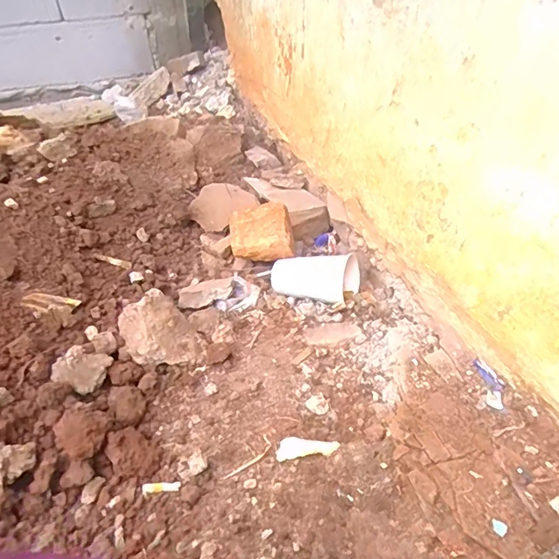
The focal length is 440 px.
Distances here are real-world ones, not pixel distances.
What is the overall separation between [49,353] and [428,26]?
23.74 inches

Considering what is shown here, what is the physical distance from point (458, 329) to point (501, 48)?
324mm

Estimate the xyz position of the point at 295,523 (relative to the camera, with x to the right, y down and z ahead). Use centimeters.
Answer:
(1.7, 26.7, 48.5)

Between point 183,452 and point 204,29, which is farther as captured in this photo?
point 204,29

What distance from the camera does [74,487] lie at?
508mm

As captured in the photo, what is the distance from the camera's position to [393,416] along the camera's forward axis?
0.52 m

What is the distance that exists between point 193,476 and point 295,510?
125mm

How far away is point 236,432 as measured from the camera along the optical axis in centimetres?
56.1

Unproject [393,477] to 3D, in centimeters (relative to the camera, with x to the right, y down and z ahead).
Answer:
(12.3, 21.4, 47.7)

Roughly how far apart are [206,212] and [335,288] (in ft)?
1.06

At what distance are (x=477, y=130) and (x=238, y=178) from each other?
62.2cm

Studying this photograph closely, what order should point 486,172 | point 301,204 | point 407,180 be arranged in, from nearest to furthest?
point 486,172 < point 407,180 < point 301,204

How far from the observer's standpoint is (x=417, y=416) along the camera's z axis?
501 mm

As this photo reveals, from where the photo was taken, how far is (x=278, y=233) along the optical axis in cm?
75.6

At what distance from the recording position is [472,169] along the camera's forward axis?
475 mm

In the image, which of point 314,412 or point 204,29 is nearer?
point 314,412

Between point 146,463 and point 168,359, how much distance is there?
15.1cm

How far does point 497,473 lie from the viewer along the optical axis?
1.465ft

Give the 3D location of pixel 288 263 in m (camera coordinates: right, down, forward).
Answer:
(0.016, -0.027, 0.753)

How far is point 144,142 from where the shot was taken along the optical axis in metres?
1.04

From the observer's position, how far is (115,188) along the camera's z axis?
0.82 meters

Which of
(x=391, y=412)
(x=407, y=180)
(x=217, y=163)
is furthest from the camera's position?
(x=217, y=163)

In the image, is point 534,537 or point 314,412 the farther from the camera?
point 314,412
